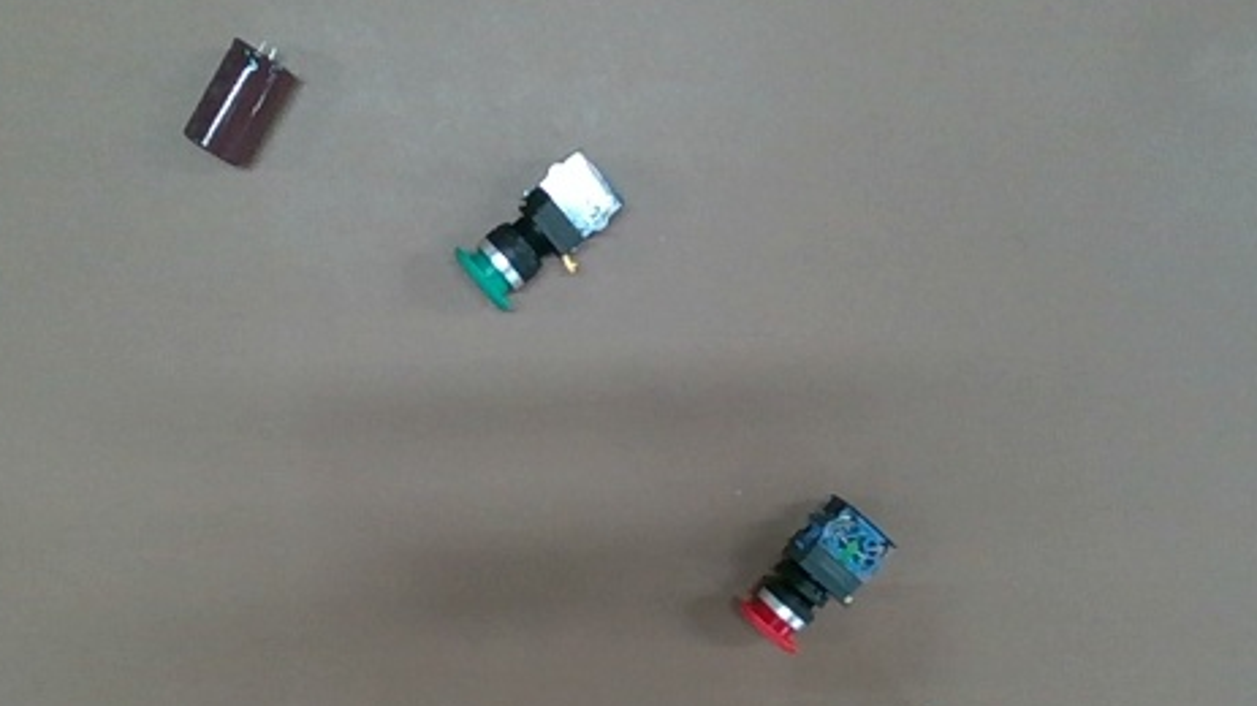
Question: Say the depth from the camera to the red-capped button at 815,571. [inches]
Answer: 20.6 inches

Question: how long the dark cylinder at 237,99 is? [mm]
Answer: 53 millimeters

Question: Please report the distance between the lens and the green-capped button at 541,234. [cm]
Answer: 49.0 centimeters

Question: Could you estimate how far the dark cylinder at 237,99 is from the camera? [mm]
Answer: 476 millimeters

